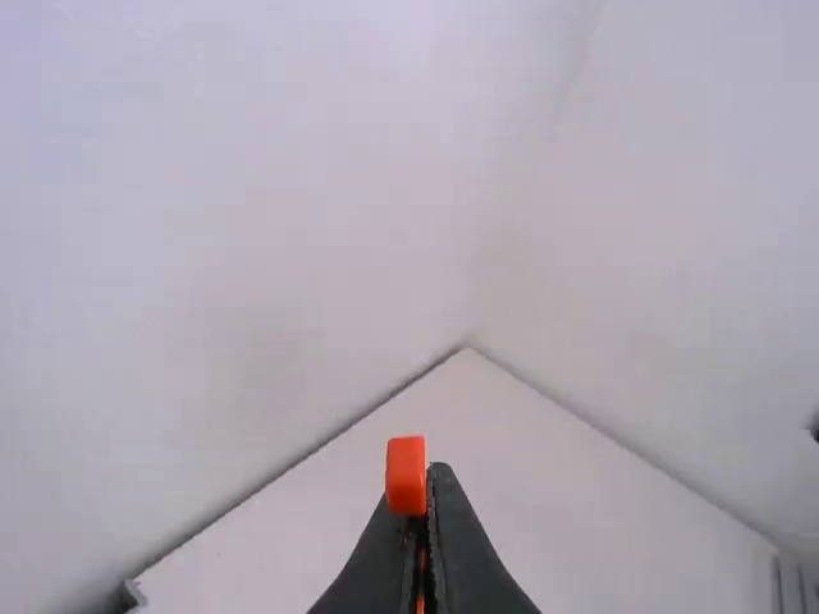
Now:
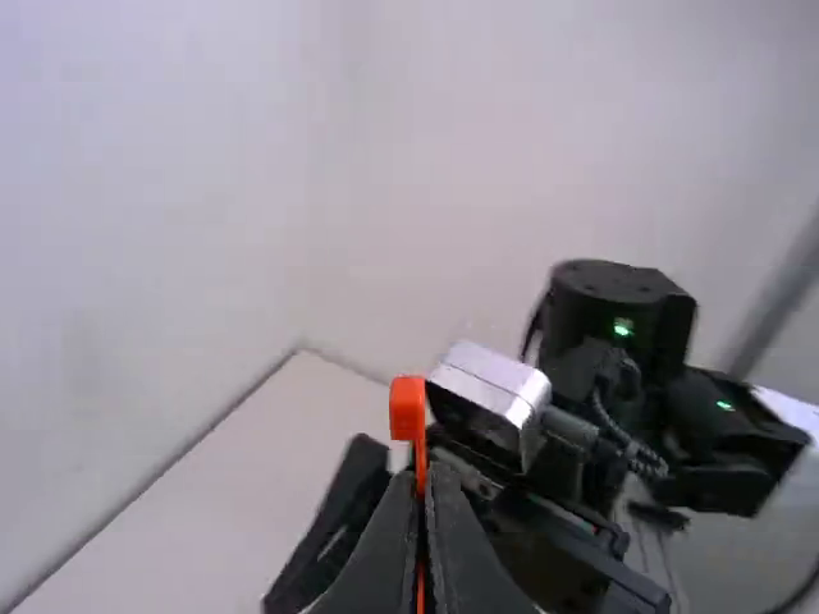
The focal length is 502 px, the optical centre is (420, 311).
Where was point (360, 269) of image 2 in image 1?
[538, 275]
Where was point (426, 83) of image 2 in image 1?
[640, 91]
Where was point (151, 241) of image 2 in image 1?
[369, 223]
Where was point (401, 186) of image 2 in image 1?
[595, 195]
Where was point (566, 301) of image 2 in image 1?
moved
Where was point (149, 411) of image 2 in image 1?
[338, 376]
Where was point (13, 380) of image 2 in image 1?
[255, 327]
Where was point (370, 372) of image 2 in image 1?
[531, 380]
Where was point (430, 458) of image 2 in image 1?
moved
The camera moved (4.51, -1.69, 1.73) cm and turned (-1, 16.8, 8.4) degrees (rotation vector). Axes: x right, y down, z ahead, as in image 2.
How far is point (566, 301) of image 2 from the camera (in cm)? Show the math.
Match in image 1: it moved, so can't triangulate
Depth by eye ≈ 24.6 cm
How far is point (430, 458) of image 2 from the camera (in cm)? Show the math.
Match in image 1: it moved, so can't triangulate
Depth by eye ≈ 23.0 cm
